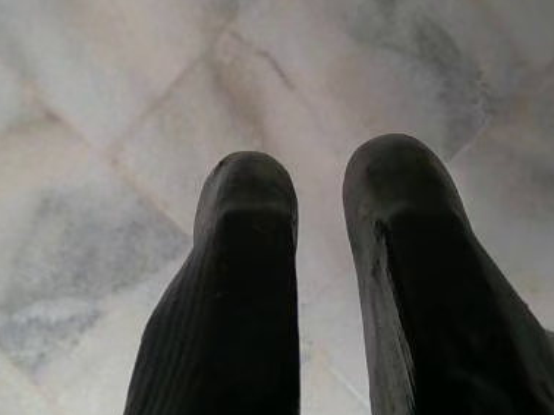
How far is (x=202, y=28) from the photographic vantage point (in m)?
0.66

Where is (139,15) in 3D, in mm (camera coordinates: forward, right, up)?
(668, -157, 220)

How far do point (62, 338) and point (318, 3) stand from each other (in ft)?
1.58

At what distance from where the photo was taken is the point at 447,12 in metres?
0.63

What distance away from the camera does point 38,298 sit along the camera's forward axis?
703mm

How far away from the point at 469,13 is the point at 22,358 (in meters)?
0.64

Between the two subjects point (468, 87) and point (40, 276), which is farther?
point (40, 276)

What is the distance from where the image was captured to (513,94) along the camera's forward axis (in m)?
0.63

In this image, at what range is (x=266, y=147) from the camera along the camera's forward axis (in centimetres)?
66.1

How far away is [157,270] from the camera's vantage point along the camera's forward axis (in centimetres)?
68.4

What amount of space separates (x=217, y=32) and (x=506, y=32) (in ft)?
1.04

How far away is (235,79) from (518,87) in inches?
12.17

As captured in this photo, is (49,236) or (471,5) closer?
(471,5)

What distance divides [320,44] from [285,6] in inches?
2.32

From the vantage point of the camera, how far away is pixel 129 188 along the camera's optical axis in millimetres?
682

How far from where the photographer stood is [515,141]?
63.4 cm

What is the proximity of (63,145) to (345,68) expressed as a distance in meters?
0.34

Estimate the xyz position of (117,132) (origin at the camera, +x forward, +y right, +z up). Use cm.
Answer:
(68.0, -18.2, 8.6)

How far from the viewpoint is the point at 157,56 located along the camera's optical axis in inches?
26.35

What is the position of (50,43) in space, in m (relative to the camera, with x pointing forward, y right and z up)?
(0.682, -0.264, 0.191)
